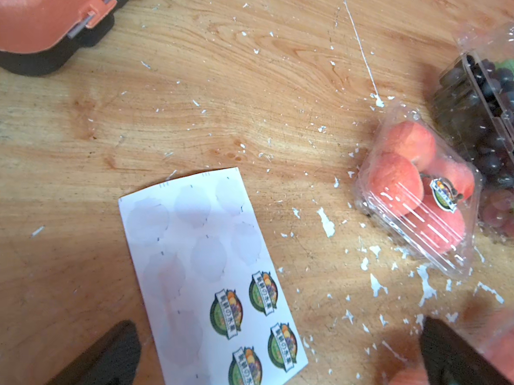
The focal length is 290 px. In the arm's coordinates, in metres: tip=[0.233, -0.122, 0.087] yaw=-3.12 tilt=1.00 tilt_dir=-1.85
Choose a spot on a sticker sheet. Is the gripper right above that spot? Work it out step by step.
Sticker sheet: at (198, 278)
Going straight down, the gripper lands at: (218, 330)
Gap right in the image ≈ -0.013 m
Gap up in the image ≈ 0.024 m
Image right, in the arm's axes = (cos(yaw), sin(yaw)) = (cos(-3.12), sin(-3.12)) = (-1.000, -0.022)
Image up, in the arm's axes = (-sin(yaw), cos(yaw)) = (0.022, -1.000)
Move = gap right × image right + gap up × image up = -0.013 × (-1.000, -0.022) + 0.024 × (0.022, -1.000) = (0.014, -0.024) m
New position = tip + move = (0.233, -0.122) + (0.014, -0.024) = (0.247, -0.146) m
Length of the move = √(0.014² + (-0.024)²) = 0.028 m
Lined up (within 0.02 m)? 0.028 ≥ 0.02, so no
